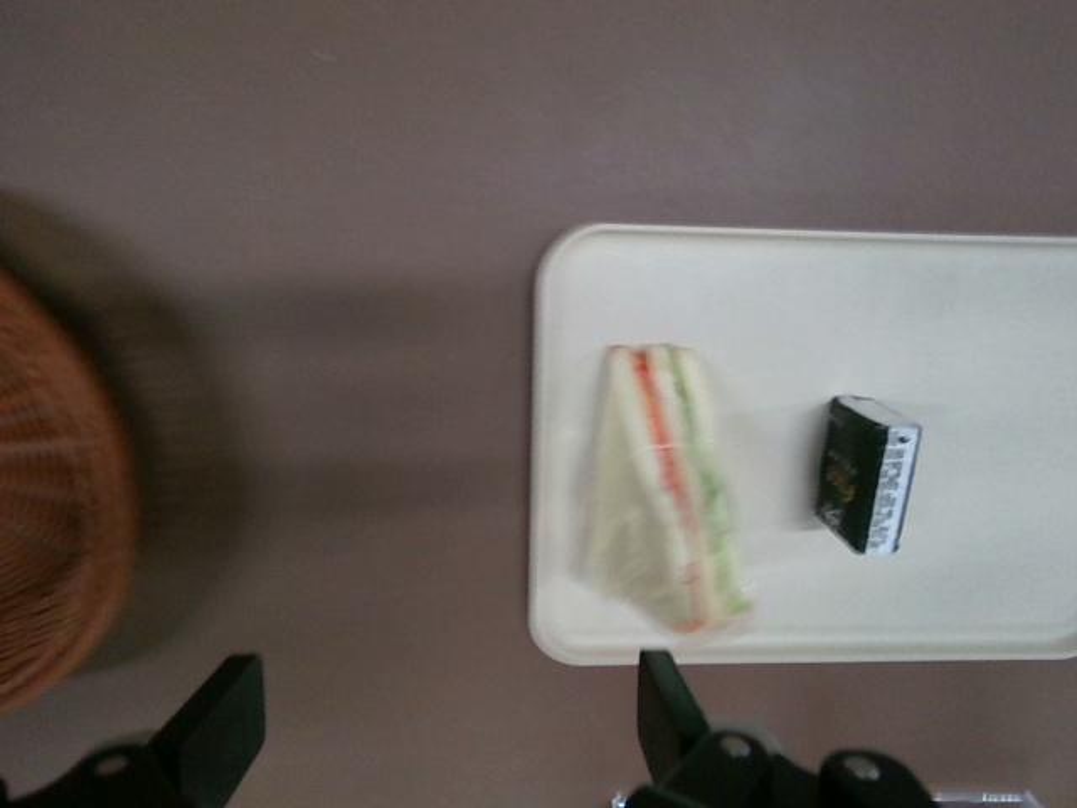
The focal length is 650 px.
Keeping the small black-and-white block at (867, 475) where it is, which way must the round reddish-brown wicker basket at (53, 489) be moved to reach it, right or left?
Answer:
Right
With the gripper fingers opening to 9 cm, is the small black-and-white block at (867, 475) narrow enough to fit between them? (Y/N)
Answer:
Y
When the round reddish-brown wicker basket at (53, 489) is moved to the sandwich, does it go right or left in the photo?
Answer:
Right
If the robot picked up the cream tray at (943, 303), which horizontal direction would it need to carry it to reach the round reddish-brown wicker basket at (53, 489)?
Answer:
Left
